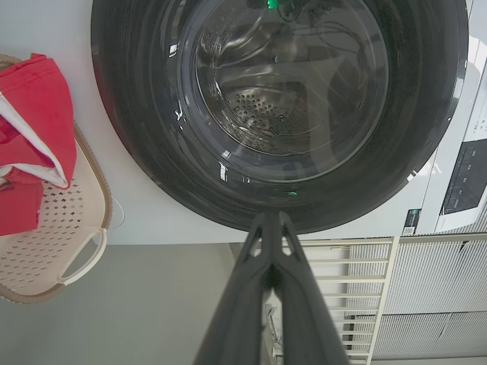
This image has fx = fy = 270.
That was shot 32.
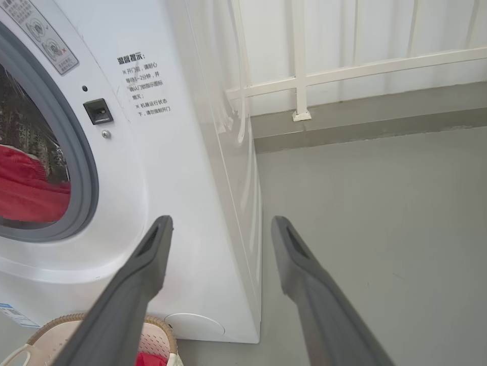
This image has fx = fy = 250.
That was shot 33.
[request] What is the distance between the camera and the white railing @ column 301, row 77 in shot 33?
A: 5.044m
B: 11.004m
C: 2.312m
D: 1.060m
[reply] D
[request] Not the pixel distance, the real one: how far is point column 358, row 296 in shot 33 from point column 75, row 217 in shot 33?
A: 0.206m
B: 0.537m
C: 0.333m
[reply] B
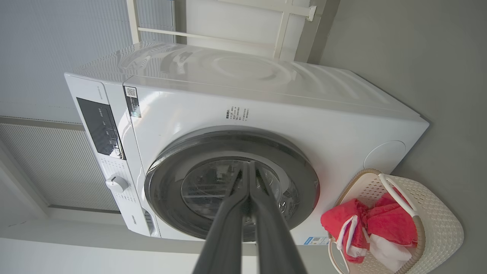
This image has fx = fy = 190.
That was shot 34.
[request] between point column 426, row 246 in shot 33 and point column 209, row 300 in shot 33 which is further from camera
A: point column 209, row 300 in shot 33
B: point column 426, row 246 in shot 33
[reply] B
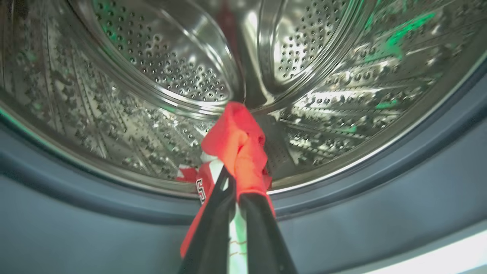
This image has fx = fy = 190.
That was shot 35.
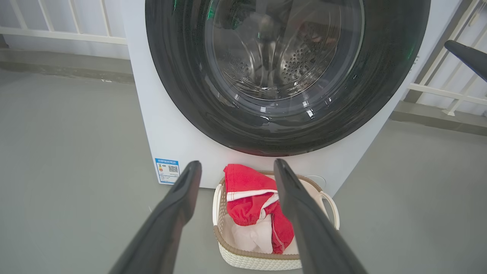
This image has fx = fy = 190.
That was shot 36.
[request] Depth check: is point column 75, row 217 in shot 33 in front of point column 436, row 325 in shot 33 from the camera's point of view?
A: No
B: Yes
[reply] B
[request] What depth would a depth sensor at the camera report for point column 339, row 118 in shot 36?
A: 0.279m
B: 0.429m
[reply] B
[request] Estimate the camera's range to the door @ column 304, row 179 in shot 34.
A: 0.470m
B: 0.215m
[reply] A
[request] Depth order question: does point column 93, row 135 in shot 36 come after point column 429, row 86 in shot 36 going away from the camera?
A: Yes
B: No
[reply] B
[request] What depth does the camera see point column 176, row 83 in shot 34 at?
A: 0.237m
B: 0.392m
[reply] B
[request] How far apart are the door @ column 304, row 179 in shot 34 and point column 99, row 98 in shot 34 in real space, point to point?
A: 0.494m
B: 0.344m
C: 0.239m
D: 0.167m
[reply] A
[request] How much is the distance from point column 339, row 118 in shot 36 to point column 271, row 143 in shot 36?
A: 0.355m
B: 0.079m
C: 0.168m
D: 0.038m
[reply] C
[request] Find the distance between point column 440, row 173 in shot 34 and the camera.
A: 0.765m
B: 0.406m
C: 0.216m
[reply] B
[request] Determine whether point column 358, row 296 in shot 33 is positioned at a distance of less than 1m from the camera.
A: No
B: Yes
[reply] B
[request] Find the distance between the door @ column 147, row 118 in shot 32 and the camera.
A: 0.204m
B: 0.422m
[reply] B
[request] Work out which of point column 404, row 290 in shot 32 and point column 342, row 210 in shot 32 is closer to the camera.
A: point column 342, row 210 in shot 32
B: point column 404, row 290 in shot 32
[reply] A
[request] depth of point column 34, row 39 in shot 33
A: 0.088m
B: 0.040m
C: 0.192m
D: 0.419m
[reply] C
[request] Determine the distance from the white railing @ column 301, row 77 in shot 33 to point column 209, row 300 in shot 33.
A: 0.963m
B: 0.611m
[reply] A
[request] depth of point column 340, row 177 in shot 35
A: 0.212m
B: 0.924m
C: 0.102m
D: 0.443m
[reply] A
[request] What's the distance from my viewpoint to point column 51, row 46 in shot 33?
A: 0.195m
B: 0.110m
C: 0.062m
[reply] A
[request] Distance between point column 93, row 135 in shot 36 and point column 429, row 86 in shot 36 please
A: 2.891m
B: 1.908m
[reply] B
